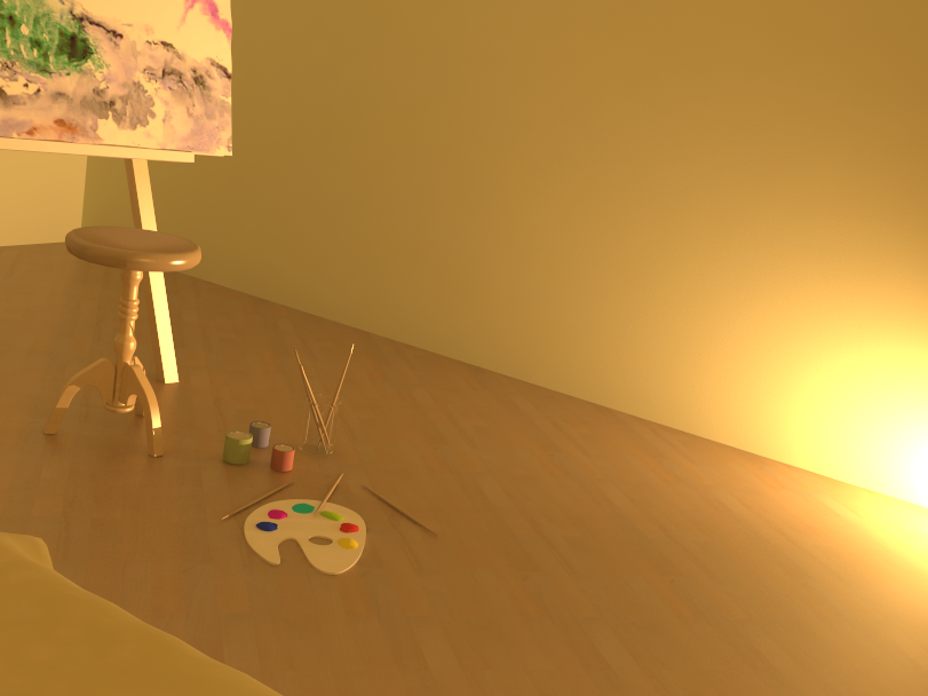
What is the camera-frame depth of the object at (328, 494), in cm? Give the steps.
Opposite edges: (342, 475), (315, 514)
Physical size across the line of sight: about 12.4 cm
Size in pixels = sqrt((342 - 315)^2 + (514 - 475)^2) = 47 px
Focal length: about 1010 px
Distance = focal length * physical size / size in pixels = 1010 * 12.4 / 47 = 266.5 cm
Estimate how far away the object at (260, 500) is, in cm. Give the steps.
Opposite edges: (221, 519), (291, 482)
Physical size across the line of sight: about 19.8 cm
Size in pixels = sqrt((291 - 221)^2 + (519 - 482)^2) = 79 px
Distance = focal length * physical size / size in pixels = 1010 * 19.8 / 79 = 253.1 cm
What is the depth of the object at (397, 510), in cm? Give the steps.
Opposite edges: (362, 486), (437, 536)
Physical size across the line of sight: about 23.3 cm
Size in pixels = sqrt((437 - 362)^2 + (536 - 486)^2) = 90 px
Distance = focal length * physical size / size in pixels = 1010 * 23.3 / 90 = 261.5 cm
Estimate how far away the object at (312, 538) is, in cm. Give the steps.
Opposite edges: (245, 523), (365, 544)
Physical size across the line of sight: about 29.1 cm
Size in pixels = sqrt((365 - 245)^2 + (544 - 523)^2) = 122 px
Distance = focal length * physical size / size in pixels = 1010 * 29.1 / 122 = 240.9 cm
